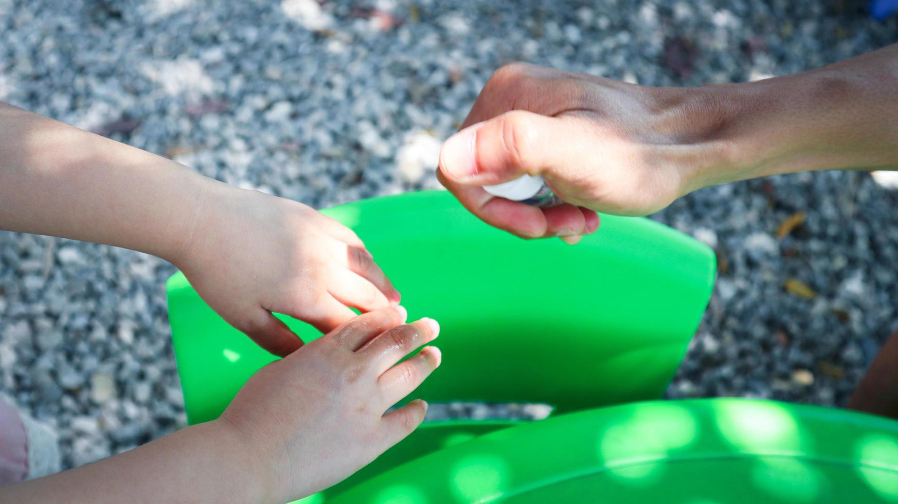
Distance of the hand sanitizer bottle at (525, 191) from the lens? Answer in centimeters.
50 centimeters
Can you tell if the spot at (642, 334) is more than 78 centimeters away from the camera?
No
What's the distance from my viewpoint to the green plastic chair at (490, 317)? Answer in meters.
0.49 meters
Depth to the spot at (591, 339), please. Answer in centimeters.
50 centimeters
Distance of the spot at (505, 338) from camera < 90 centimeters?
Yes
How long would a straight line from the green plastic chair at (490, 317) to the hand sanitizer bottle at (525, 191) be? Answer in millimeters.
71 millimeters
